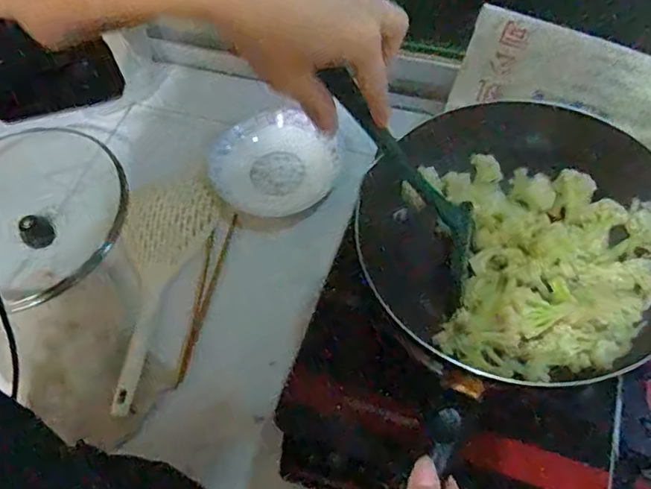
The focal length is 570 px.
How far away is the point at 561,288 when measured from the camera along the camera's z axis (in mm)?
500

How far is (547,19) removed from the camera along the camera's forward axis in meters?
0.703

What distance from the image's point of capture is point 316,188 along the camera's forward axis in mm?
788

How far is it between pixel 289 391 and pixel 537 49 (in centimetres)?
52.8

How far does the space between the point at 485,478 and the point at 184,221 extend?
46.8 cm

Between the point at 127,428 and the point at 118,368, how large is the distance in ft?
0.234

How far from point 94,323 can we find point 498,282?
18.53 inches

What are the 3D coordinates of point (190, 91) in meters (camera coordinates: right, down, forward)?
(-0.217, -0.246, 0.911)

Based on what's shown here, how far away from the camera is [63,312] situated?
2.222 feet

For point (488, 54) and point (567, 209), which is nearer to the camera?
point (567, 209)

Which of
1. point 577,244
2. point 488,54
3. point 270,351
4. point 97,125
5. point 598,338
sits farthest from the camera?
point 97,125

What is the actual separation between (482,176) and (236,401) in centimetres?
37.1

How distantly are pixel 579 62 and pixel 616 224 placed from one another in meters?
0.298

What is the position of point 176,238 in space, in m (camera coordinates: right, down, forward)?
(-0.191, -0.007, 0.731)

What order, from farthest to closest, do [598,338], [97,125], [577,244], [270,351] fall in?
[97,125] > [270,351] > [577,244] > [598,338]

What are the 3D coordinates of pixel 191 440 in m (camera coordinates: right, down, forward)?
(-0.150, 0.219, 0.634)

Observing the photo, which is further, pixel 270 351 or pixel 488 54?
pixel 488 54

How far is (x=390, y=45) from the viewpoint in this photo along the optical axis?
349 mm

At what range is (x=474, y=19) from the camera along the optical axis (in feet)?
2.387

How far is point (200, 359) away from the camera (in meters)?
0.682

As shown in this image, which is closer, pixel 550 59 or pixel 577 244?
pixel 577 244

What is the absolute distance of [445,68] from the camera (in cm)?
77.9

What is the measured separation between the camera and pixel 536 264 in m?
0.509
